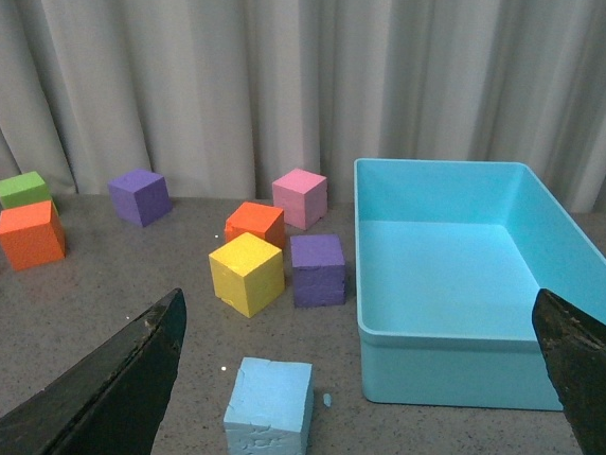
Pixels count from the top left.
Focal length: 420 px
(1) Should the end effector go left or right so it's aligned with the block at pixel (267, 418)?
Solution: The block at pixel (267, 418) lies to the gripper's left.
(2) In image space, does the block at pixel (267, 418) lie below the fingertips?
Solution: Yes.
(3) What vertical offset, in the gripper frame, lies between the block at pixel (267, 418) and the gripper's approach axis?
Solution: In the wrist view, the vertical jog that puts the tool tip in line with the block at pixel (267, 418) is 22.2 centimetres down.
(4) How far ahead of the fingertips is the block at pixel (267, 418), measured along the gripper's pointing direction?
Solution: Moving straight along its axis, the tool tip reaches the level of the block at pixel (267, 418) after 11.4 centimetres.
